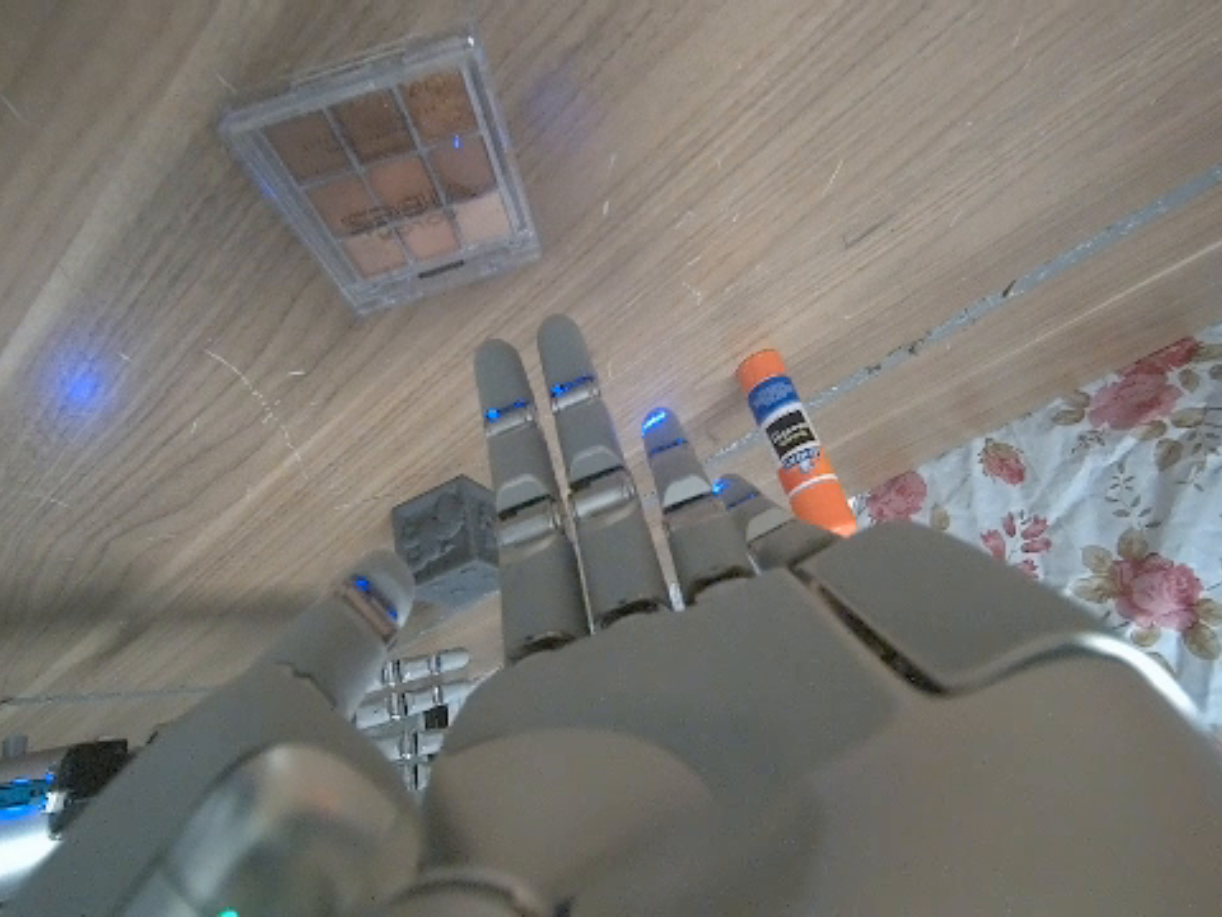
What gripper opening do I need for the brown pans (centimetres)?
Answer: About 5.5cm
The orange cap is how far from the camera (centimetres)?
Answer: About 29.0cm
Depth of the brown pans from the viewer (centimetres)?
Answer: About 18.0cm
